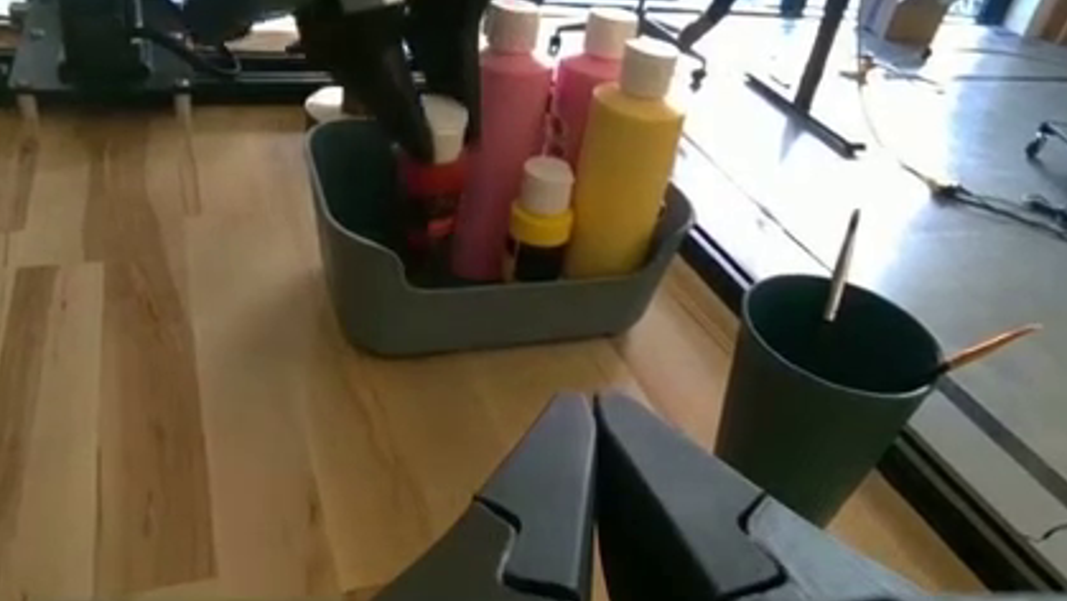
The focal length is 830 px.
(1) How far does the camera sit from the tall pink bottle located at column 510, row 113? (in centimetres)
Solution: Approx. 43.8 cm.
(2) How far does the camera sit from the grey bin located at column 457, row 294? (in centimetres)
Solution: Approx. 41.6 cm.
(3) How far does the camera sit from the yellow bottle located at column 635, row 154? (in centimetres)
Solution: Approx. 42.3 cm.
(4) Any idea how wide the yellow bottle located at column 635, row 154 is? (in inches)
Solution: Approx. 1.9 in.
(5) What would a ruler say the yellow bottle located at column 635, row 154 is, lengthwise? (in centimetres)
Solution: Approx. 12.8 cm.
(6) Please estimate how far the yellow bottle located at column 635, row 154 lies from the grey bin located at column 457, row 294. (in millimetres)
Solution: Approx. 116 mm.
